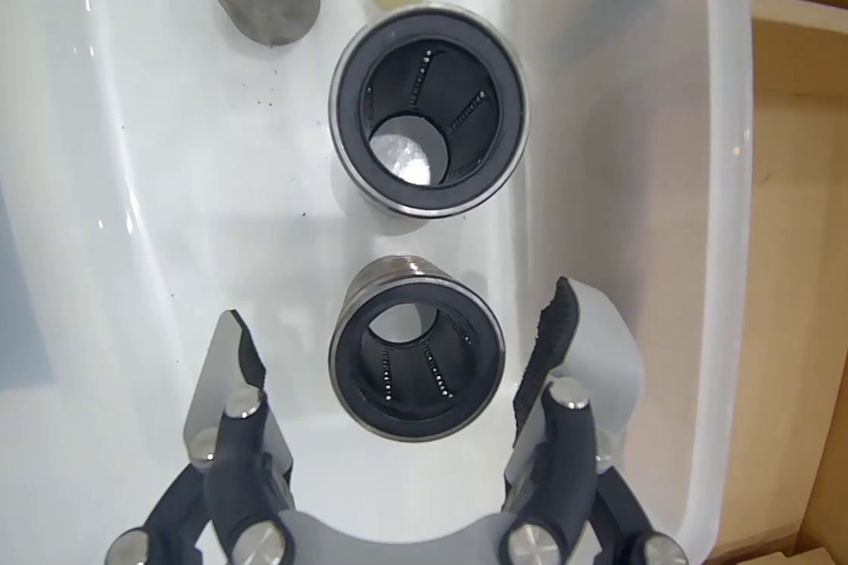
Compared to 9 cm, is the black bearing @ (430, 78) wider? no
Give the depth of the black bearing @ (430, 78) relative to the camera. about 11.1 cm
